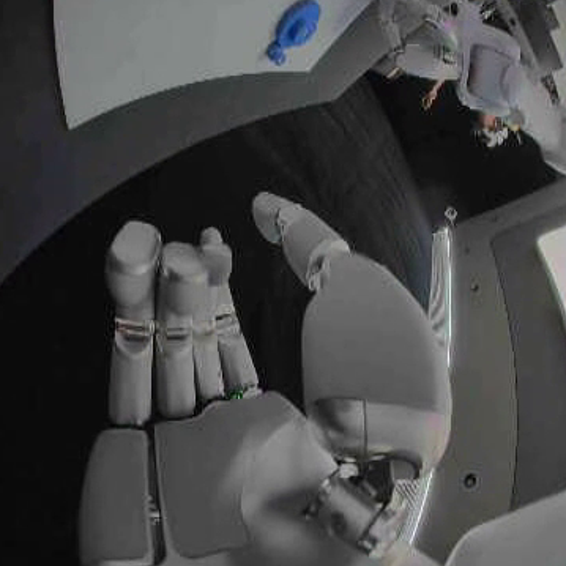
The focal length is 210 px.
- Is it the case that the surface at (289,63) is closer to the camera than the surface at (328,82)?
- yes
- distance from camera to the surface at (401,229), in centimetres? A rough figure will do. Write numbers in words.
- one hundred eighty-eight centimetres
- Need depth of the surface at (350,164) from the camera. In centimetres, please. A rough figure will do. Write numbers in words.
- one hundred thirty-four centimetres
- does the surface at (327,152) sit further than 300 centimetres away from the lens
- no
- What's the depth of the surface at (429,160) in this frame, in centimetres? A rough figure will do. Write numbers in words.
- two hundred sixty-six centimetres
